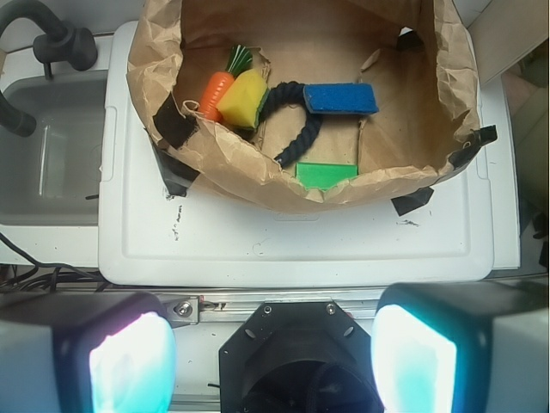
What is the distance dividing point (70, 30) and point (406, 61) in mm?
366

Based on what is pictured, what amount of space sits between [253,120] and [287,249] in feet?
0.420

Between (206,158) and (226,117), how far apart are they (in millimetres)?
108

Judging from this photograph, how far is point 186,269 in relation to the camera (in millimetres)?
284

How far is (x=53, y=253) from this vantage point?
0.292 metres

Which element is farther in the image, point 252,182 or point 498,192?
point 498,192

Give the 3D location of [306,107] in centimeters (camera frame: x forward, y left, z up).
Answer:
(29.7, -4.8, 10.9)

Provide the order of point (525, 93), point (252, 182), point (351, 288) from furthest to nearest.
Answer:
point (525, 93) > point (351, 288) > point (252, 182)

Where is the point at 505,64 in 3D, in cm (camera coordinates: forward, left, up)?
(26.4, -25.5, 15.3)

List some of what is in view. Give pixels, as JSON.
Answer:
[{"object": "rope", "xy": [312, 132]}]

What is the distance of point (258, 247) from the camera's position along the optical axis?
0.286 metres

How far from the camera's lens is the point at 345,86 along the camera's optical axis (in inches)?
10.58

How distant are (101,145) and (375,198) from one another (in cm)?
28.2

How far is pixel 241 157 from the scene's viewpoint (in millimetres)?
156

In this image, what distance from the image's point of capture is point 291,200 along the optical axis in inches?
6.20

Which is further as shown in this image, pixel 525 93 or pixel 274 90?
pixel 525 93

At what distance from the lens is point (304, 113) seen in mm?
298

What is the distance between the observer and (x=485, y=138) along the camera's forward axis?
0.527ft
